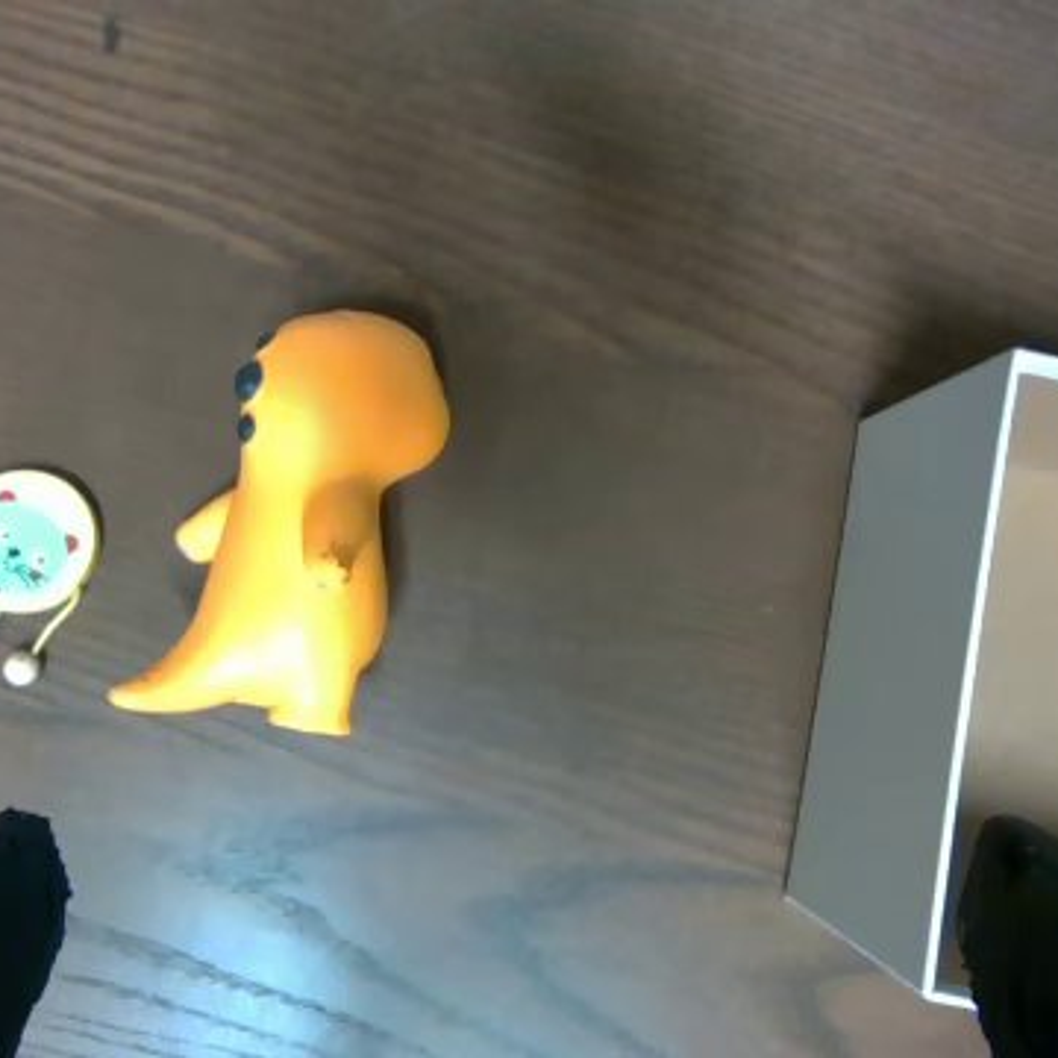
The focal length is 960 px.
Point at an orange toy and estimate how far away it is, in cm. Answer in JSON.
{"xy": [345, 427], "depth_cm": 29.7}
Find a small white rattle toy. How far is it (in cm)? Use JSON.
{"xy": [24, 524], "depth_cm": 33.6}
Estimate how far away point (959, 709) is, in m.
0.262
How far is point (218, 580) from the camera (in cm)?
29.8
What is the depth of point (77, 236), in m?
0.356
